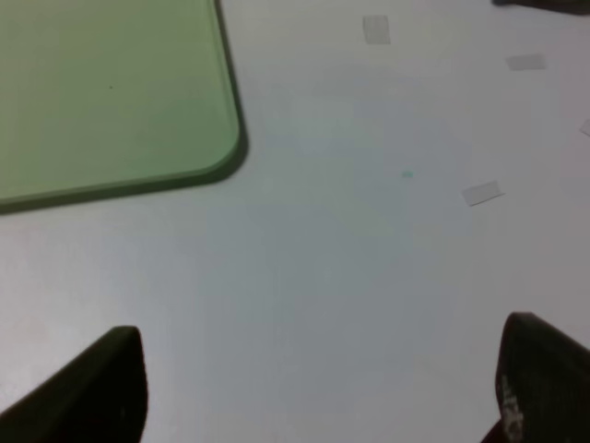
Estimate the real-world distance between pixel [572, 205] and the green tray at [110, 92]. A rough figure will do.

29 centimeters

Distance of pixel [167, 114] from the lens? A rough figure will do.

34 centimeters

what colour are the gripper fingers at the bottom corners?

they're black.

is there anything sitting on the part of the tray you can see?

no, the part in view looks empty.

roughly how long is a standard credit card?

about 8.5 cm

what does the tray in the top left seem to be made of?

it looks like plastic.

